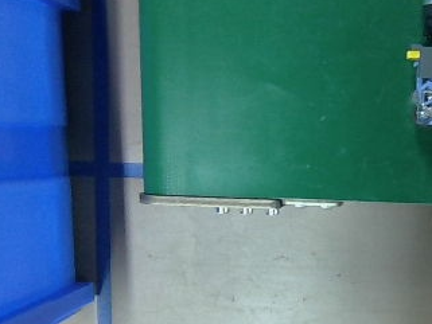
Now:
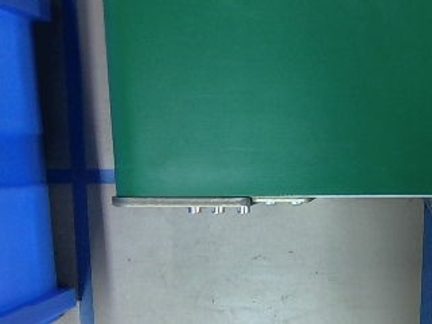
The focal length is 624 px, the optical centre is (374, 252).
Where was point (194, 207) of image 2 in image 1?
[222, 207]
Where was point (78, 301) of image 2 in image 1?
[96, 296]
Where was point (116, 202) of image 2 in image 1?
[143, 199]
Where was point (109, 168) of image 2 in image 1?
[133, 162]
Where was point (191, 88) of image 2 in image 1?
[224, 86]
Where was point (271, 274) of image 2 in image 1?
[292, 276]
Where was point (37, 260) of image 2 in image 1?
[57, 253]
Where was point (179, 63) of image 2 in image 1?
[213, 61]
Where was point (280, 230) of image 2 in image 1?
[304, 231]
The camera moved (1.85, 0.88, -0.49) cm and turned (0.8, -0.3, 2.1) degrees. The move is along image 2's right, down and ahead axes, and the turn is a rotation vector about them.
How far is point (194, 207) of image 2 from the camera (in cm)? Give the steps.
In image 1: (222, 207)
Lens distortion: small
Without the rotation = (222, 207) rotated by (-0.8, 0.3, -2.1) degrees = (224, 221)
Shift in x = 224 - 194 = 30 px
Pixels from centre = 224 - 374 = -150 px
Depth = (focal length * move right - pixels from centre * move ahead) / shift = (624 * 1.85 - (-150) * (-0.49)) / 30 = (1154.4 - 73.5) / 30 = 1080.9 / 30 = 36.0 cm
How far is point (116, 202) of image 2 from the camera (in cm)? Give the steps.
In image 1: (143, 199)
Lens distortion: small
Without the rotation = (143, 199) rotated by (-0.8, 0.3, -2.1) degrees = (145, 216)
Shift in x = 145 - 116 = 29 px
Pixels from centre = 145 - 374 = -229 px
Depth = (focal length * move right - pixels from centre * move ahead) / shift = (624 * 1.85 - (-229) * (-0.49)) / 29 = (1154.4 - 112.21) / 29 = 1042.19 / 29 = 35.9 cm
